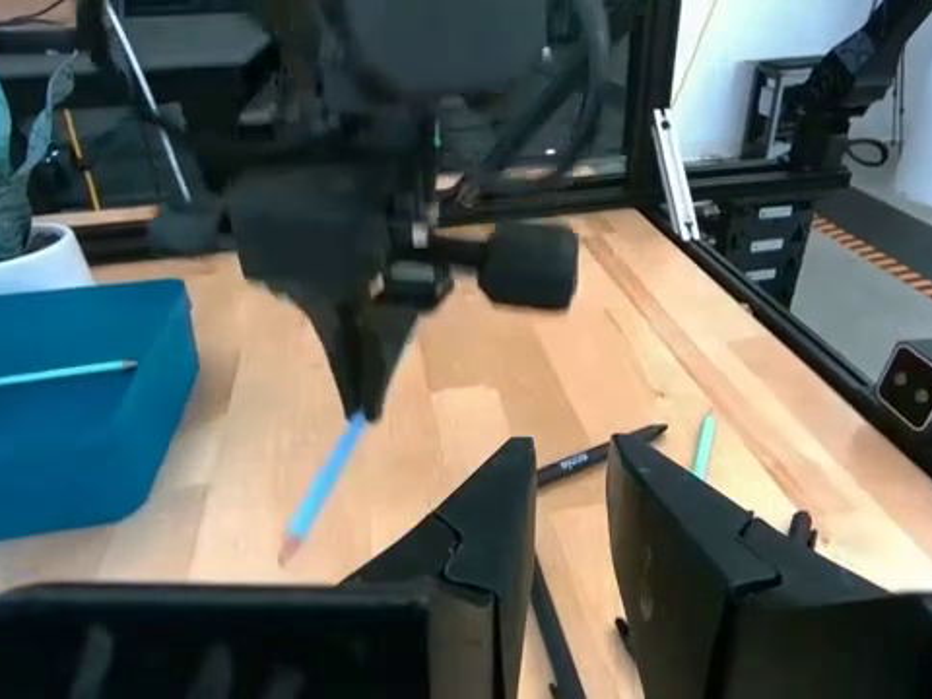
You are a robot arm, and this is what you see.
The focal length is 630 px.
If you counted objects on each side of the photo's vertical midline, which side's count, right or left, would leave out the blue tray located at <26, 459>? right
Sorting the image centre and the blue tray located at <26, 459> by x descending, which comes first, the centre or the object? the centre
